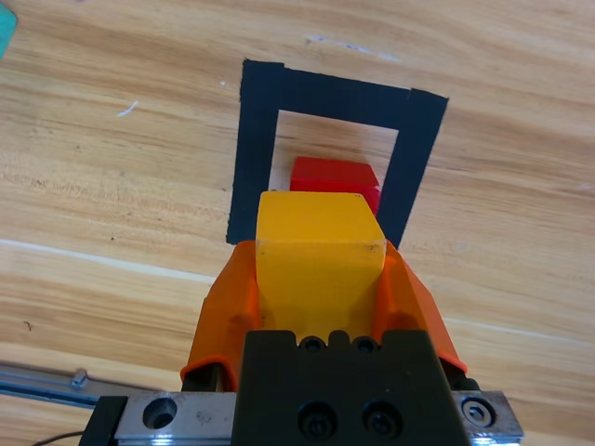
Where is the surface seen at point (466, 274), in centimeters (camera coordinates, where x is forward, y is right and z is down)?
(22.1, 10.3, 2.7)

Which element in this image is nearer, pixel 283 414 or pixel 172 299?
pixel 283 414

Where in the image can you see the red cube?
[337,178]

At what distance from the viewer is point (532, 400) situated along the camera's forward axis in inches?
10.43

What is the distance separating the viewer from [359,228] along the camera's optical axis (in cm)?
11.9

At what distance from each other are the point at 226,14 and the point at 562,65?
159mm

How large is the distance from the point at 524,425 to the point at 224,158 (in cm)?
29.6

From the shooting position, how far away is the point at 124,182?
0.208m

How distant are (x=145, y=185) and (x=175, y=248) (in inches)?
1.67

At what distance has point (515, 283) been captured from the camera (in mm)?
222

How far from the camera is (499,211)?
0.664ft

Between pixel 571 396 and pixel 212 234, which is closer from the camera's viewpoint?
pixel 212 234

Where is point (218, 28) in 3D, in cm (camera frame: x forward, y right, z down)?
(17.1, -3.7, -9.6)

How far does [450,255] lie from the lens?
21.6cm

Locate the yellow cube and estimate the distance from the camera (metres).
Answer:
(318,261), 0.115 metres

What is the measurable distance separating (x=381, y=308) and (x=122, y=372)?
0.796ft

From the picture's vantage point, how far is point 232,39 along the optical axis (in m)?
0.173

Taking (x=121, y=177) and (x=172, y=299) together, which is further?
(x=172, y=299)

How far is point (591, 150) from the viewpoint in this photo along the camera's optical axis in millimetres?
185
